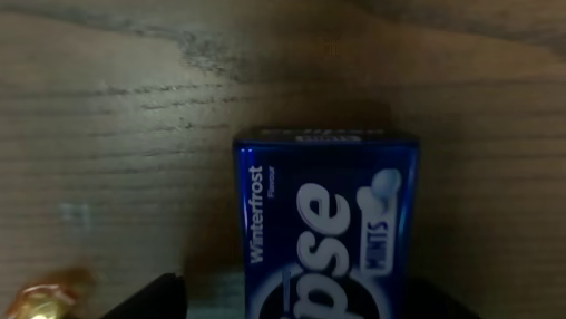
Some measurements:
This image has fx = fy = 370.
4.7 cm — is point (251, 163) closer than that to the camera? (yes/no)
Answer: no
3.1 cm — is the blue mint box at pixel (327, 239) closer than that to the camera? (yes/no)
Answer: no
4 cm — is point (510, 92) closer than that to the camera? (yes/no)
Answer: no
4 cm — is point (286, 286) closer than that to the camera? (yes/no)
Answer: no
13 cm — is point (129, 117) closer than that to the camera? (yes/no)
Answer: yes
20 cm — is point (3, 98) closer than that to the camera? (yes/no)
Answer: yes
